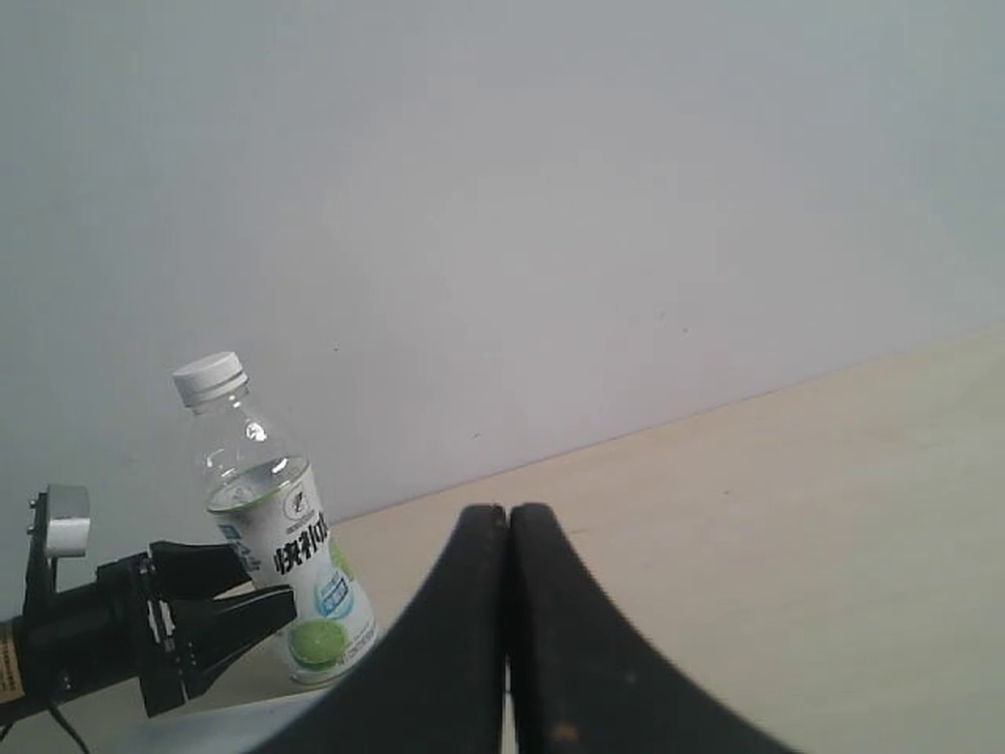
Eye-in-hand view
1. For a two-finger grasp, how wide is the lime at (319,643) (m)? Return JSON.
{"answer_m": 0.035}
2. Report the depth value at the white bottle cap. Use m. Return JSON.
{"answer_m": 0.447}
